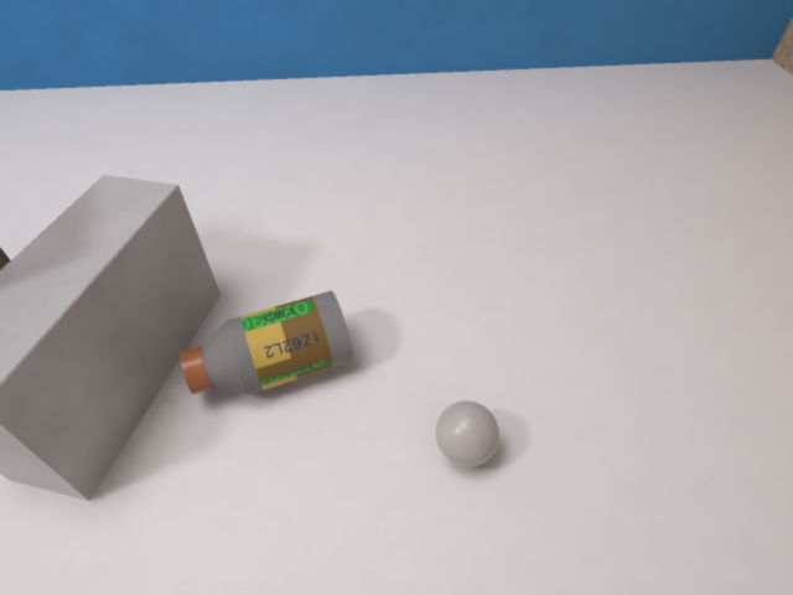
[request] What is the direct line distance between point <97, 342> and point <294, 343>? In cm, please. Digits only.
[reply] 11.4
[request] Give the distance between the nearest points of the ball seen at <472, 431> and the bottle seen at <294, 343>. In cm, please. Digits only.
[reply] 7.4
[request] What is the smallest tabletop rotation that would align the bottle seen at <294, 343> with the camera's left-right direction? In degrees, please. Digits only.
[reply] 22
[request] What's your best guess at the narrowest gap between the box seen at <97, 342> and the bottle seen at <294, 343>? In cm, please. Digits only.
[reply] 2.0
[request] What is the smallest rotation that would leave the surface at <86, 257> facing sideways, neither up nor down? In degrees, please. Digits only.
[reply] 90
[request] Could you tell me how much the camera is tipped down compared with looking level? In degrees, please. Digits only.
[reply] 47
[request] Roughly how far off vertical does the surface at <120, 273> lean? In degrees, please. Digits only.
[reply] 0
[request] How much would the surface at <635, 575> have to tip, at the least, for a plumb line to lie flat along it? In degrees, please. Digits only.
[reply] 90
